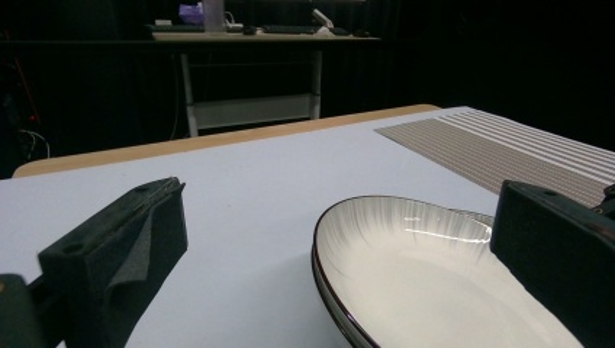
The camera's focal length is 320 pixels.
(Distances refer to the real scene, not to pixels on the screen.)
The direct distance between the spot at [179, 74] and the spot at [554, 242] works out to 1.73 m.
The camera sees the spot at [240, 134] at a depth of 0.53 m.
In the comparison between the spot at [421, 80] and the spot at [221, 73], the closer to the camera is the spot at [421, 80].
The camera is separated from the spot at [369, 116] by 0.64 m.
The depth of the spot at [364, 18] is 1.64 m.
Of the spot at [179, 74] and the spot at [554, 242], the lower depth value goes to the spot at [554, 242].
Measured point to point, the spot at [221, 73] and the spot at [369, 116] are 1.22 m apart.
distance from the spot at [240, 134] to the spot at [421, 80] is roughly 1.10 m
